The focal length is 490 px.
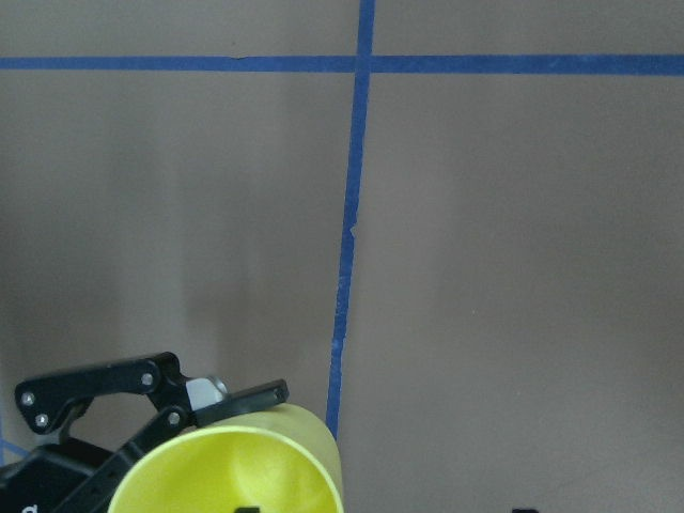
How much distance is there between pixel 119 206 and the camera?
413 mm

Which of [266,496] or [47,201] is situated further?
[47,201]

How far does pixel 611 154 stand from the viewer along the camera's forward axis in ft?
0.85

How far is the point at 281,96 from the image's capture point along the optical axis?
33.4cm

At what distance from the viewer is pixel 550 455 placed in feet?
0.97

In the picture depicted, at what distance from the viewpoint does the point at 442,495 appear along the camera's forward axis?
330 mm

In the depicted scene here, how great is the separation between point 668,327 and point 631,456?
3.09 inches

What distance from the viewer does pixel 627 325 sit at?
0.880 ft

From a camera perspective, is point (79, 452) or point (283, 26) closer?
point (79, 452)

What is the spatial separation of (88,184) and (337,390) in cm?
27.6

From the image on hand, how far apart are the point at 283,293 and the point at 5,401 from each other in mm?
386

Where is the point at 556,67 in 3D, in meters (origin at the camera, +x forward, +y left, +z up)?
(0.263, -0.114, 0.100)

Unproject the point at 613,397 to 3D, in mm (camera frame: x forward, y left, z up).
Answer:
(277, -153, -80)

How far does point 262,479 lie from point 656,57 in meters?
0.28

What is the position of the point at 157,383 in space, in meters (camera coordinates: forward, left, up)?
(0.210, 0.078, -0.055)

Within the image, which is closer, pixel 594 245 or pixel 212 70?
pixel 594 245

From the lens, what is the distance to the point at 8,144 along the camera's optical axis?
46.1 cm

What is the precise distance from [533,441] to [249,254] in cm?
22.7

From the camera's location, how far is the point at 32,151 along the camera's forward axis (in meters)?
0.45

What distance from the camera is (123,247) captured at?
1.371 ft

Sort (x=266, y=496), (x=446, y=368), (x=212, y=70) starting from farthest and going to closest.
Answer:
(x=212, y=70) > (x=446, y=368) > (x=266, y=496)

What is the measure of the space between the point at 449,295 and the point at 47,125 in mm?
378

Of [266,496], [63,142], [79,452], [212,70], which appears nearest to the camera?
[79,452]
